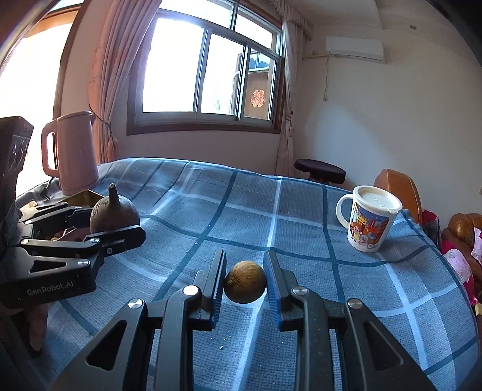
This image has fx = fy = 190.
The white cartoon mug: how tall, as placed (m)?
0.094 meters
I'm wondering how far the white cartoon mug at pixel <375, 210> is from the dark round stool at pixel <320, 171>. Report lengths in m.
1.732 meters
